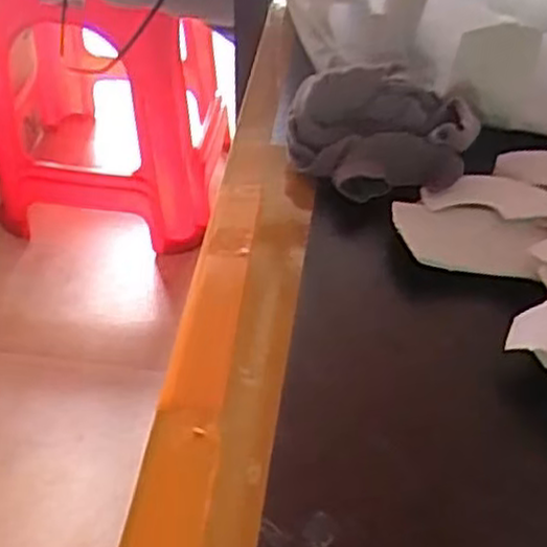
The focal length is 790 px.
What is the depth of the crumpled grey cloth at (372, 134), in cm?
37.5
